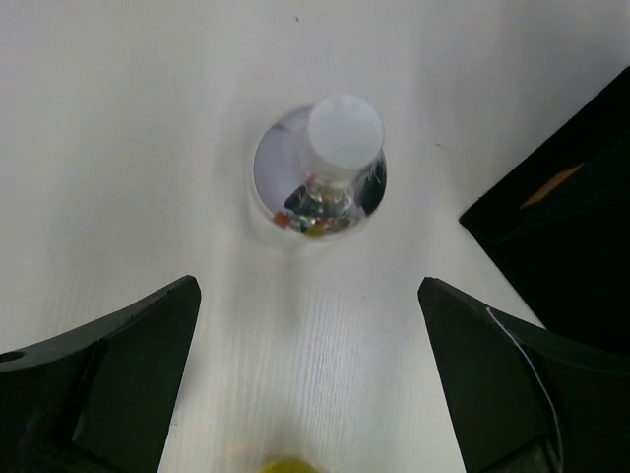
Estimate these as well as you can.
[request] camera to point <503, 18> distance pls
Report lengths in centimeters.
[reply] 35.8
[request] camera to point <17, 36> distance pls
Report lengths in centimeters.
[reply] 28.2
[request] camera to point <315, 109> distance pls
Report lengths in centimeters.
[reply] 14.0
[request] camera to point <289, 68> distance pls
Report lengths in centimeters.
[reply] 31.5
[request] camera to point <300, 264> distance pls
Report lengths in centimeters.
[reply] 30.0
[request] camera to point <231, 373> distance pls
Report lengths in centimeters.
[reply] 28.3
